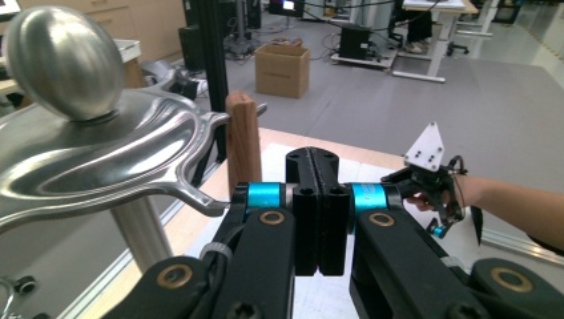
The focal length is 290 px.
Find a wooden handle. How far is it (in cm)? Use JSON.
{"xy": [244, 146], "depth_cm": 14.0}
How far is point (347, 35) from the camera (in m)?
3.012
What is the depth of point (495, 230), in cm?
134.3
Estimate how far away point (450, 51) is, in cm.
357.4
